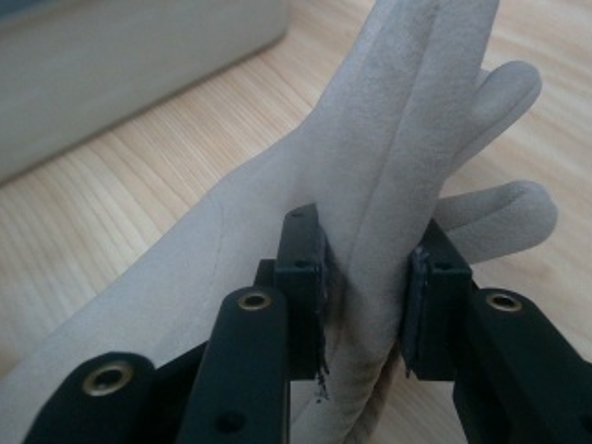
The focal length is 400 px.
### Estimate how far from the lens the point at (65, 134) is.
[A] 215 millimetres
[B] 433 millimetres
[A] 215 millimetres

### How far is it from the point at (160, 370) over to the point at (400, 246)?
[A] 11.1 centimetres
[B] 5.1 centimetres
[B] 5.1 centimetres

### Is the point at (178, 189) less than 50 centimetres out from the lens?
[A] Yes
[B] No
[A] Yes

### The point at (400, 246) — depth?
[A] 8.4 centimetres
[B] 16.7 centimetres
[A] 8.4 centimetres

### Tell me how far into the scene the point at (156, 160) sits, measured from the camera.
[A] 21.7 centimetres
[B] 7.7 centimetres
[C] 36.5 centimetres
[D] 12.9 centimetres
[A] 21.7 centimetres

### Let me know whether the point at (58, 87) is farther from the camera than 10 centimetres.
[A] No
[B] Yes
[B] Yes

